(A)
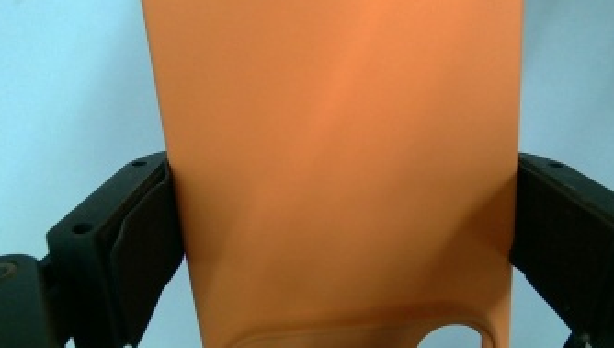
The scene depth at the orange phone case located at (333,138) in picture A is 3.0 inches.
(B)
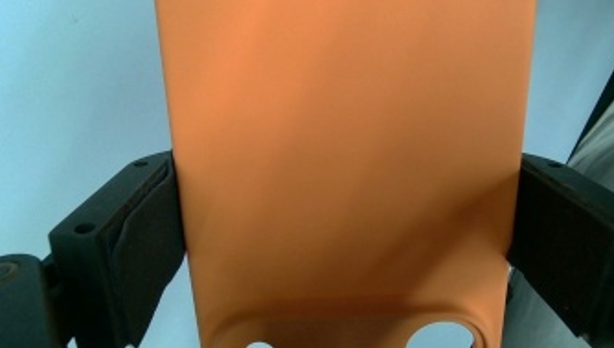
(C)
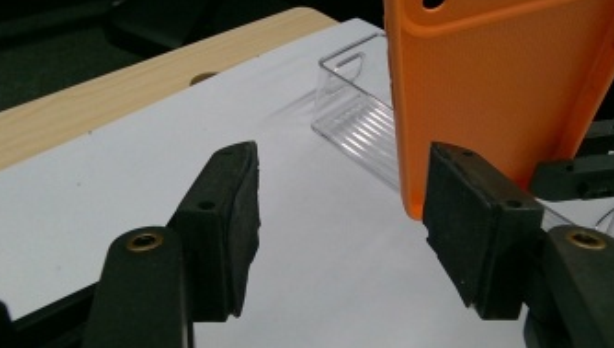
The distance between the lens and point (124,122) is 14.5 inches.
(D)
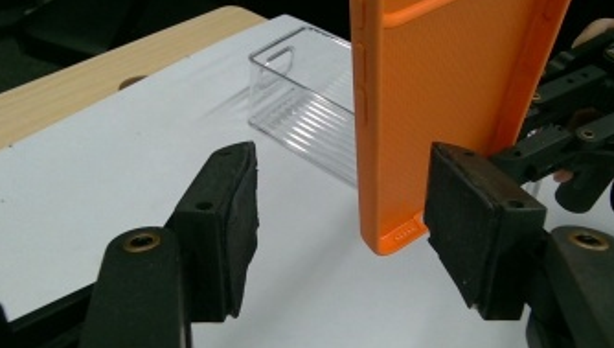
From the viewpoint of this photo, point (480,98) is 5.5 inches away.
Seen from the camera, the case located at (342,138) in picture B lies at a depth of 3.1 inches.
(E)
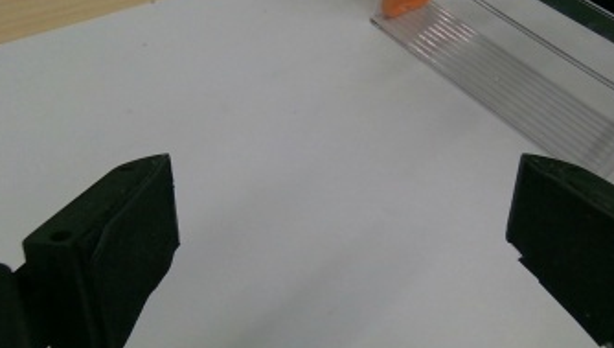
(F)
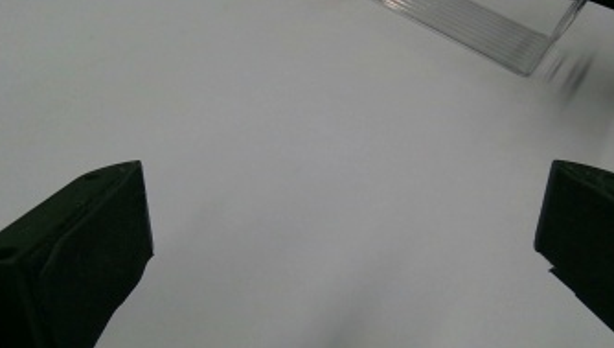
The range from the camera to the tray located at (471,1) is 16.8 inches.
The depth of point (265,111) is 10.5 inches.
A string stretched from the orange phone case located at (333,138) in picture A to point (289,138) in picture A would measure 0.3 inches.
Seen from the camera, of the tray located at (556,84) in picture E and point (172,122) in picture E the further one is the tray located at (556,84) in picture E.
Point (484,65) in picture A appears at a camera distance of 2.9 inches.
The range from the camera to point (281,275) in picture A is 3.3 inches.
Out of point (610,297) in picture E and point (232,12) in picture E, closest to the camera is point (610,297) in picture E.
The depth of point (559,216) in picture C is 10.4 inches.
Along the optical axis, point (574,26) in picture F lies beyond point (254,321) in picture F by 10.0 inches.
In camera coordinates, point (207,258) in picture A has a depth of 3.3 inches.
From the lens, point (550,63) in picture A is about 8.4 inches away.
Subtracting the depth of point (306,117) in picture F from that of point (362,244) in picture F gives -2.3 inches.
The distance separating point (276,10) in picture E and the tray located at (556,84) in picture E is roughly 10.9 inches.
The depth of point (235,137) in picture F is 9.7 inches.
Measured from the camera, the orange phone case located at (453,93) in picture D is 5.1 inches away.
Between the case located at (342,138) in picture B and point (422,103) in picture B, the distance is 0.7 inches.
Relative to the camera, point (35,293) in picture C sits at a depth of 10.0 inches.
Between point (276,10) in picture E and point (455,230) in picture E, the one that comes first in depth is point (455,230) in picture E.
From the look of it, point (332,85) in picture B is 3.0 inches from the camera.
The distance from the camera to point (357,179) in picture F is 9.4 inches.
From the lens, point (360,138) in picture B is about 3.1 inches away.
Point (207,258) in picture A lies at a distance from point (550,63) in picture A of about 8.6 inches.
